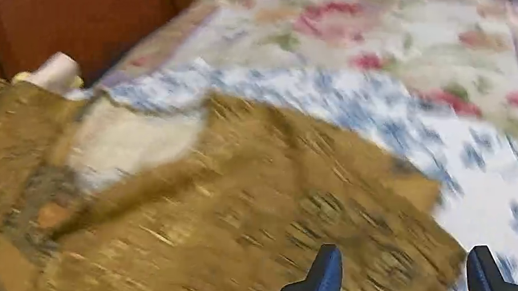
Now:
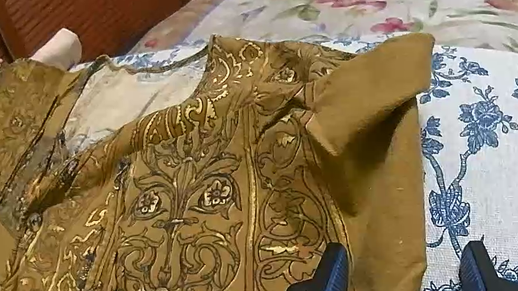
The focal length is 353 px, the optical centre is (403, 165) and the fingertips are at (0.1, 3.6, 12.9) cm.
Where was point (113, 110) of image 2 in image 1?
[118, 148]
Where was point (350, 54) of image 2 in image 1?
[334, 127]
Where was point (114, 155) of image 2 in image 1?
[128, 197]
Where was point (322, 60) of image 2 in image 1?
[310, 130]
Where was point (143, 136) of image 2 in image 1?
[153, 182]
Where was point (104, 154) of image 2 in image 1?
[119, 196]
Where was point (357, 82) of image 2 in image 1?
[340, 152]
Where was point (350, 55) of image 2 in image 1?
[334, 128]
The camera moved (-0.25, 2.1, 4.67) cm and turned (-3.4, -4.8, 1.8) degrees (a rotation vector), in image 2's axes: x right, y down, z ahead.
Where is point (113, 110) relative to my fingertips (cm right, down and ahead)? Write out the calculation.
Match in image 1: (118, 148)
Lens distortion: too large to triangulate
Estimated depth ~ 19.3 cm
Right of the camera ~ -21.5 cm
Down from the camera ~ -4.1 cm
Offset = (right, down, depth) - fingertips = (-21.5, -4.1, 19.3) - (0.1, 3.6, 12.9) = (-21.6, -7.7, 6.4) cm
Would closing now pinch that exact spot? no
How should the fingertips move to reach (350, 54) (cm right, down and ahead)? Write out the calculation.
Match in image 1: (334, 127)
Lens distortion: small
Corrected for the turn = (334, 127) rotated by (3.4, 4.8, -1.8) degrees = (362, 108)
Parallax in y = 108 - 54 = 54 px
Pixels from centre = 108 - 165 = -57 px
Depth = (focal length * move down - pixels from centre * move ahead) / parallax = (353 * 2.1 - (-57) * 4.67) / 54 = (741.3 - (-266.19)) / 54 = 1007.49 / 54 = 18.7 cm
Right of the camera ~ -2.9 cm
Down from the camera ~ -6.1 cm
Offset = (right, down, depth) - fingertips = (-2.9, -6.1, 18.7) - (0.1, 3.6, 12.9) = (-3.0, -9.7, 5.8) cm
Would closing now pinch that exact spot? no
